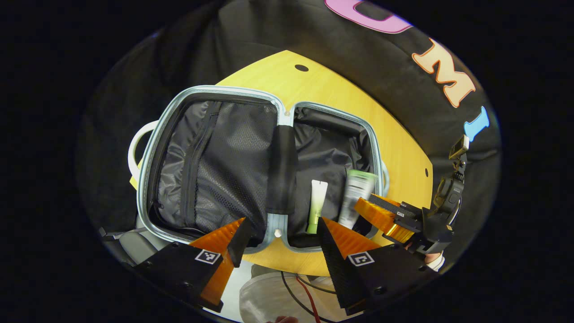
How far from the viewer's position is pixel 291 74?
407 mm

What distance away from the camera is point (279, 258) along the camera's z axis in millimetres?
243

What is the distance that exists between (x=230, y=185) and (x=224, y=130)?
11.6cm

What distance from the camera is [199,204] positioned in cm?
19.2

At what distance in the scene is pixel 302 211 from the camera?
0.891ft

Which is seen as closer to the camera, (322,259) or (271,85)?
(322,259)

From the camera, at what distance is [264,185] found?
22.7cm

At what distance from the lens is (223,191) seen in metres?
0.203

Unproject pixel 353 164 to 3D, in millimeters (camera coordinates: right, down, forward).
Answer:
(174, 4, 345)

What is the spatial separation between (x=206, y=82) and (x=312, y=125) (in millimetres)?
764

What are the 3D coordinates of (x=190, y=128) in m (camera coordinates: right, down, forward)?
(-0.184, -0.076, 0.222)

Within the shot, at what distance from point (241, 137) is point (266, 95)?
11.2 cm

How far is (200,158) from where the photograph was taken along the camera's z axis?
0.211 meters

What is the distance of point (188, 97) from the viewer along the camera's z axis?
214mm

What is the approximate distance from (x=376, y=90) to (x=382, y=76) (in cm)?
9.4

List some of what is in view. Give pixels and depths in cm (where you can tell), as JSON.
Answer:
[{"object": "yellow table", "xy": [323, 85], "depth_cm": 43.4}, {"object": "light-blue-rimmed suitcase", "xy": [148, 170]}, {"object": "zipped mesh pocket", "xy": [210, 170]}, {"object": "white-and-green tube", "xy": [317, 206], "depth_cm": 27.7}]

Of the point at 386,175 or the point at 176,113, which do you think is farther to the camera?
the point at 386,175

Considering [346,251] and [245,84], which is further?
[245,84]
